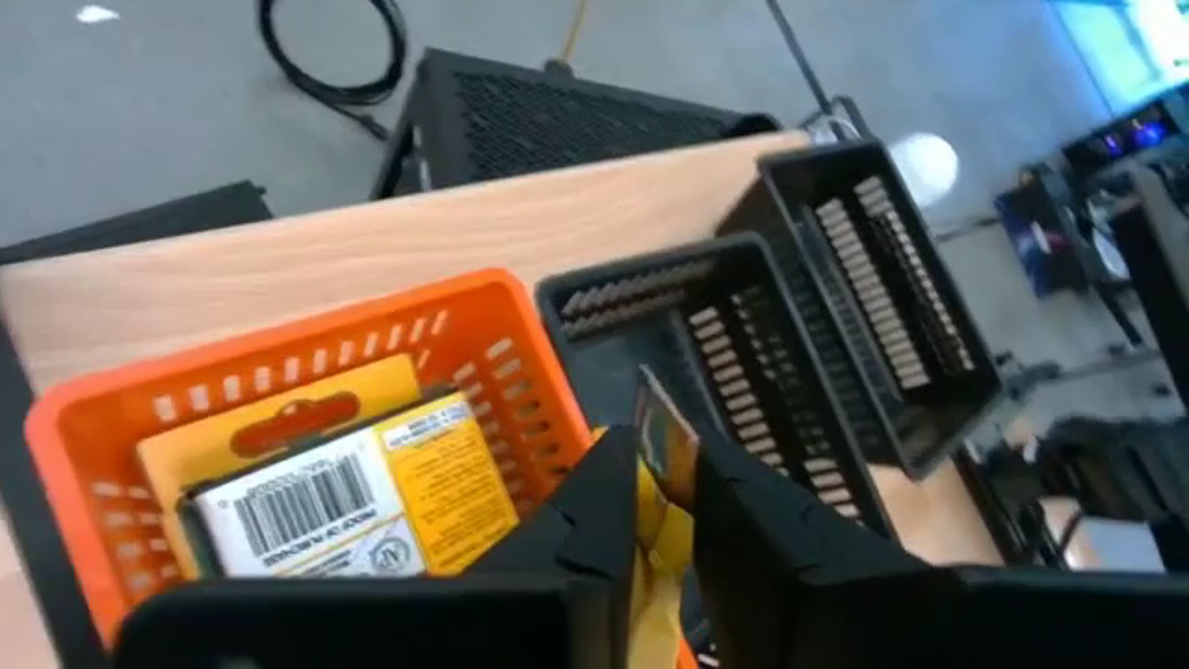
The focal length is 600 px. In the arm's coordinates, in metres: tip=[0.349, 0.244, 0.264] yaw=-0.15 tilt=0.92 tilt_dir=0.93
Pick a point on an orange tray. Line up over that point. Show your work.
Orange tray: at (114, 419)
Spot straight below the gripper: (489, 505)
Gap right in the picture ~ -0.089 m
Gap up in the picture ~ 0.010 m
Picture right, in the arm's axes = (cos(yaw), sin(yaw)) = (cos(-0.15), sin(-0.15)) = (0.989, -0.149)
Picture up, in the arm's axes = (-sin(yaw), cos(yaw)) = (0.149, 0.989)
Move = gap right * picture right + gap up * picture up = -0.089 * (0.989, -0.149) + 0.010 * (0.149, 0.989) = (-0.087, 0.023) m
Goal = tip + move = (0.349, 0.244) + (-0.087, 0.023) = (0.262, 0.267) m
Length of the move = sqrt((-0.087)**2 + 0.023**2) = 0.090 m
Lined up to begin with (within 0.02 m)? 0.090 >= 0.02, so no
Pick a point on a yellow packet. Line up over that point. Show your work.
Yellow packet: at (654, 487)
Spot straight below the gripper: (489, 505)
Gap right in the picture ~ -0.003 m
Gap up in the picture ~ -0.009 m, after correcting for the viewing angle (in raw pixels, the point is above the landing spot)
Picture right, in the arm's axes = (cos(yaw), sin(yaw)) = (cos(-0.15), sin(-0.15)) = (0.989, -0.149)
Picture up, in the arm's axes = (-sin(yaw), cos(yaw)) = (0.149, 0.989)
Move = gap right * picture right + gap up * picture up = -0.003 * (0.989, -0.149) + (-0.009) * (0.149, 0.989) = (-0.004, -0.008) m
Goal = tip + move = (0.349, 0.244) + (-0.004, -0.008) = (0.345, 0.236) m
Length of the move = sqrt((-0.004)**2 + (-0.008)**2) = 0.009 m
Lined up to begin with (within 0.02 m)? 0.009 < 0.02, so yes
